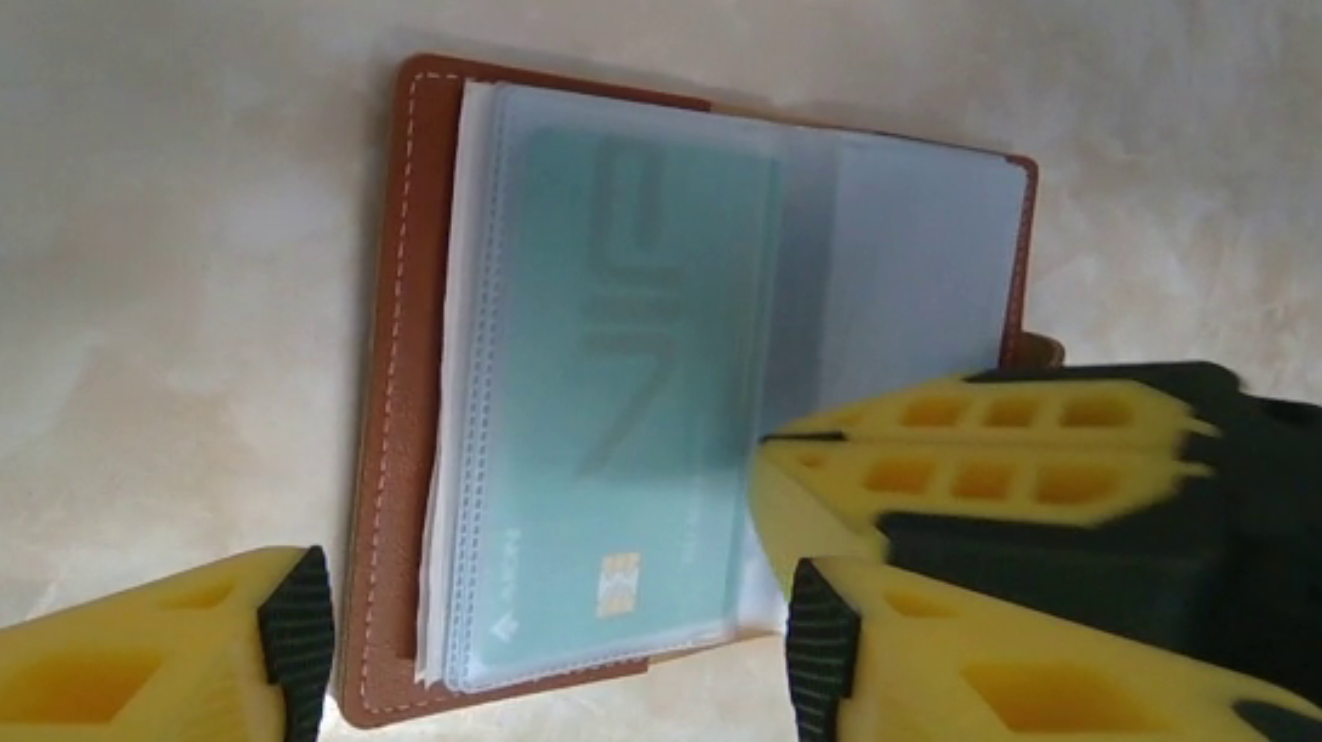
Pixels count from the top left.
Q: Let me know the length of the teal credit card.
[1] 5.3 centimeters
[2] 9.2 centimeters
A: 2
